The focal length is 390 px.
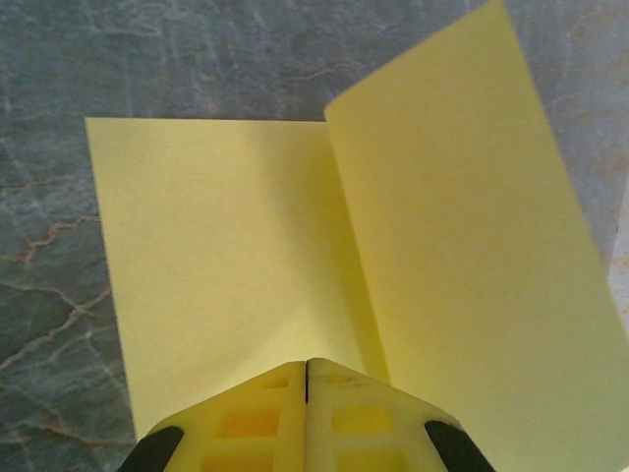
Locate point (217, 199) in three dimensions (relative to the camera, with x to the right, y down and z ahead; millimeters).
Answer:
(-22, -9, 91)

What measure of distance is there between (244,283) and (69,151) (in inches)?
1.92

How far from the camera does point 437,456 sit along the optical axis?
0.178ft

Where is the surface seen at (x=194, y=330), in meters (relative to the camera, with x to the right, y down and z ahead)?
(-0.027, 0.022, 0.091)

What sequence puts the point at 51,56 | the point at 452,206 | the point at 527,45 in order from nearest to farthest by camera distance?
the point at 51,56, the point at 452,206, the point at 527,45

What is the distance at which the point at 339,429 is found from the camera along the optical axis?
0.220 feet

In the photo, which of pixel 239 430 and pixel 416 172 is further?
pixel 416 172

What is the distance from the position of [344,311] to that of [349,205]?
39 mm

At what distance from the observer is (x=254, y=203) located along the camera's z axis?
0.098 meters

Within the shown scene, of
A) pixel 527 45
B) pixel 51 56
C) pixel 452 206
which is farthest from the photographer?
pixel 527 45

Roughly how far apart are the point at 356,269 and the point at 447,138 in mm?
57

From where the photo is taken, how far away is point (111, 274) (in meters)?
0.077

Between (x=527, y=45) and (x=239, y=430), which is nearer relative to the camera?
(x=239, y=430)

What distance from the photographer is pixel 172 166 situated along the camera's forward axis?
0.082 meters

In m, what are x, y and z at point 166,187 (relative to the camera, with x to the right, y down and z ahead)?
(-0.030, -0.011, 0.082)

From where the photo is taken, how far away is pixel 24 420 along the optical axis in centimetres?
7.0

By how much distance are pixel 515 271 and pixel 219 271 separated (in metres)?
0.067

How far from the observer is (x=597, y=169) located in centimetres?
37.0

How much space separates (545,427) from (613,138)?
0.441 m

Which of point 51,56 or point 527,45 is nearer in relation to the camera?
point 51,56

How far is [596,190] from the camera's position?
38.1 cm

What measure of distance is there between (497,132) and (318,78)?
0.167ft

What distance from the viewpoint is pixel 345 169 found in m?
0.106
